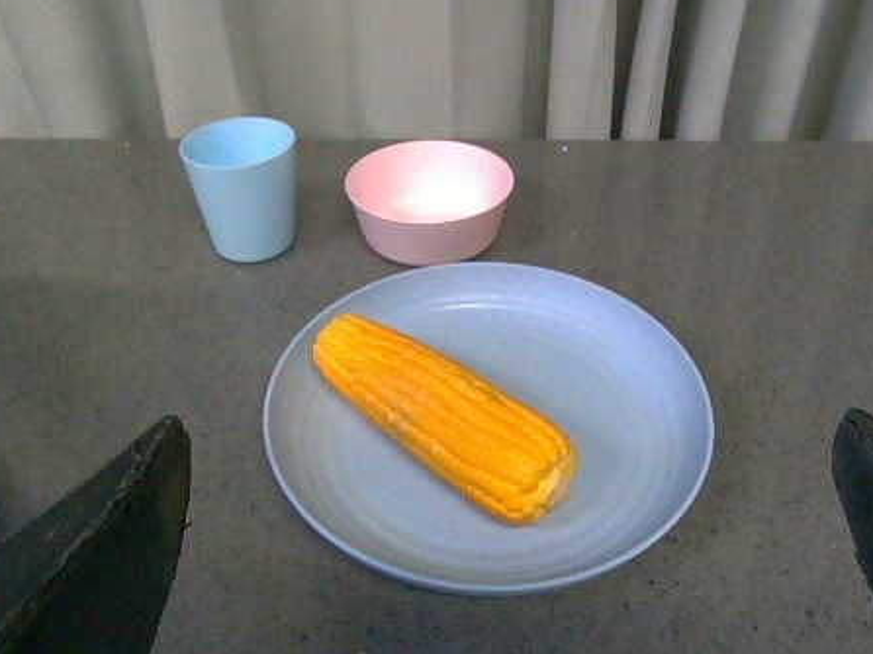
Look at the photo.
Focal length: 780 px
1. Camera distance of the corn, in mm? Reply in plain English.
Seen from the camera, the corn lies at a depth of 350 mm.
